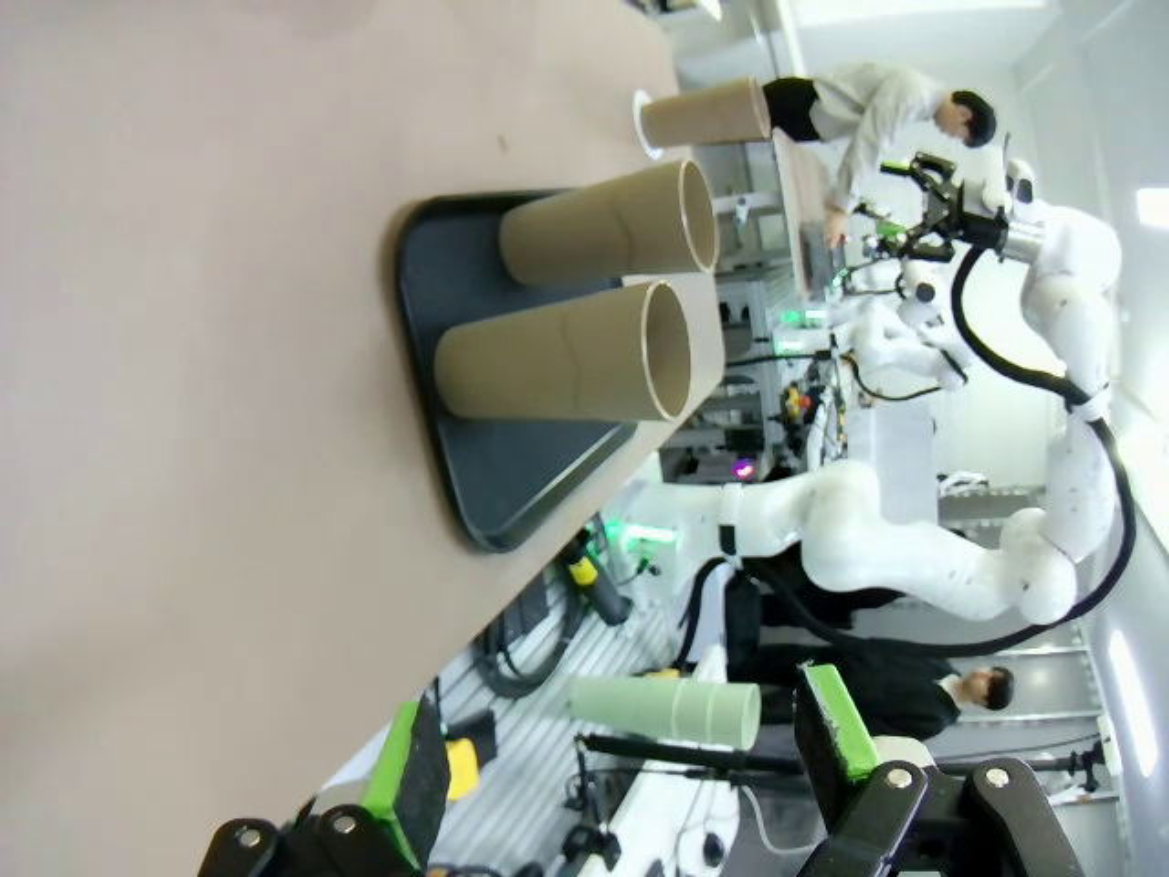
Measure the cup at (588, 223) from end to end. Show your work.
Physical span ≈ 16.8 cm
Edges: (500, 231), (713, 214)
Span in the image = sqrt((713 - 500)^2 + (231 - 214)^2) = 214 px
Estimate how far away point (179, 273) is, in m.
0.270
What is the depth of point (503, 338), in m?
0.409
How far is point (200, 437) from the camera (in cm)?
28.3
